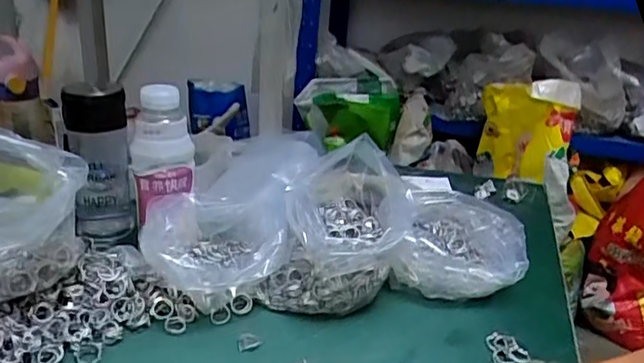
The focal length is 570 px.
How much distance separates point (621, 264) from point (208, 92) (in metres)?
1.64

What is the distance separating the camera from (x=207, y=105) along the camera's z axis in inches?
94.33

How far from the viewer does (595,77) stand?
172.6 cm

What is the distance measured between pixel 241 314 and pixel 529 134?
1.32 metres

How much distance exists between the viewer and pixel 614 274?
1706 mm

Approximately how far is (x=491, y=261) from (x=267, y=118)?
55.1 cm

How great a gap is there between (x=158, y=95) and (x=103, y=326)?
0.24 meters

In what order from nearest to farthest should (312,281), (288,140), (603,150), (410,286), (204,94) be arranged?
(312,281) < (410,286) < (288,140) < (603,150) < (204,94)

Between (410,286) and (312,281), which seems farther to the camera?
(410,286)

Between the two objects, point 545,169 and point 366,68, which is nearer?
point 545,169

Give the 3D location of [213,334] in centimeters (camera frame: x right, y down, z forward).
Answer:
(-10.3, 14.6, 54.3)

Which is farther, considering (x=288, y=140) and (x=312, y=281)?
(x=288, y=140)

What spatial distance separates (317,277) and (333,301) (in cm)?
2.8

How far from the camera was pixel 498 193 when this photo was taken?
34.67 inches

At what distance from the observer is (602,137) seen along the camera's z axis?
1793mm

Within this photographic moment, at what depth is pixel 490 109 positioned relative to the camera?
5.514 feet

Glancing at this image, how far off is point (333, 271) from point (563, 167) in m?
1.30

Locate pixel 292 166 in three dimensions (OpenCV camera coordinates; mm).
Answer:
(-43, -22, 841)

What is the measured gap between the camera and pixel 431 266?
1.993ft

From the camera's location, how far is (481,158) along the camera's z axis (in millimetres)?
1761

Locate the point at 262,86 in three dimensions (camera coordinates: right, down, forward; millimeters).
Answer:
(-103, -164, 984)

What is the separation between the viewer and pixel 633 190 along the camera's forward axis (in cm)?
172.4

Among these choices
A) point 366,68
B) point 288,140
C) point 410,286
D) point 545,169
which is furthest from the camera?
point 366,68
